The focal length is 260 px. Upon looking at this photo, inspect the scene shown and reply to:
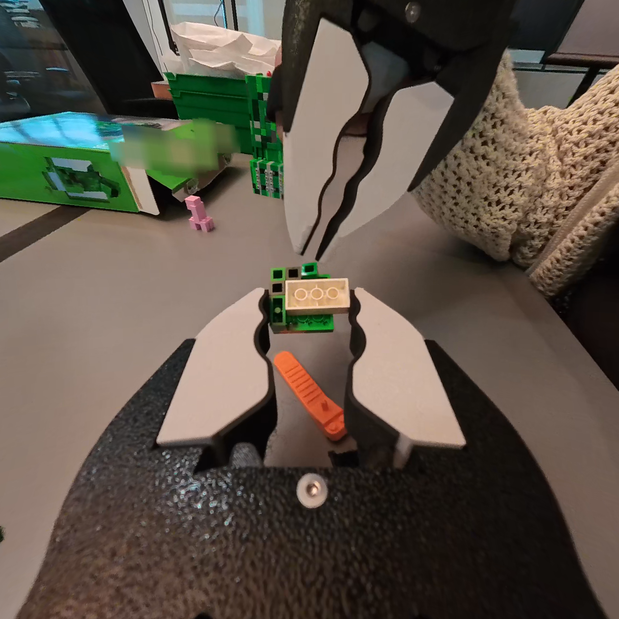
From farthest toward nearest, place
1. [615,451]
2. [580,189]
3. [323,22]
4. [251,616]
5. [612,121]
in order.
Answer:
1. [580,189]
2. [612,121]
3. [615,451]
4. [323,22]
5. [251,616]

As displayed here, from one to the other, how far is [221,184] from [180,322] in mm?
330

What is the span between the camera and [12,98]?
2294mm

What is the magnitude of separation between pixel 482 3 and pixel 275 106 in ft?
0.298

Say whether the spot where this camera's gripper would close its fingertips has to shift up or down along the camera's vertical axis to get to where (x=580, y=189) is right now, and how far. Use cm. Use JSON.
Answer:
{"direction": "up", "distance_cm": 9.4}

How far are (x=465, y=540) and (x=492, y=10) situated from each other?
0.563ft

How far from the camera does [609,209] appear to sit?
192mm

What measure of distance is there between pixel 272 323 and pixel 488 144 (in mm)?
225

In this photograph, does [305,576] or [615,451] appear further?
[615,451]

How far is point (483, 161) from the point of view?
0.214 metres

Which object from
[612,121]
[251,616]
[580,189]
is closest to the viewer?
[251,616]

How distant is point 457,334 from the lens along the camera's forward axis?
0.224m

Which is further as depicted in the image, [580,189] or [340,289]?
[580,189]

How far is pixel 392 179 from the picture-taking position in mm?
124

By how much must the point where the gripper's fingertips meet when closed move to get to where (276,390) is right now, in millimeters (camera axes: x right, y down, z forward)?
(-23, 66, 38)

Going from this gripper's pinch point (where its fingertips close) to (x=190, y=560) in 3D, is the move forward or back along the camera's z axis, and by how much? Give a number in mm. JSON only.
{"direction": "back", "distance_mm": 103}

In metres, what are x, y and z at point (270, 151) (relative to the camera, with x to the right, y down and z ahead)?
(-0.059, -0.236, 0.388)

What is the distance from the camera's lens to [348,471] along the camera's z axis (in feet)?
0.172

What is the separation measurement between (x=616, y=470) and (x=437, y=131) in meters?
0.215

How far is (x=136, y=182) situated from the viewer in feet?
1.064

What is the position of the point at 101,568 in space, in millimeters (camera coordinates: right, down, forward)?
(-32, 40, 40)

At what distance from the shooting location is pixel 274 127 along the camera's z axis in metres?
0.364

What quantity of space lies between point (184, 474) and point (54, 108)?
400.5 cm

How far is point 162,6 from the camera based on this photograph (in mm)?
1287

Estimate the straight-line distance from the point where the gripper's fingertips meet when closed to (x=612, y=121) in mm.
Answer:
273

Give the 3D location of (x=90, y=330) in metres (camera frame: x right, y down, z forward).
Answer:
(-0.179, 0.017, 0.213)

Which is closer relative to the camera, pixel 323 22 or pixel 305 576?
pixel 305 576
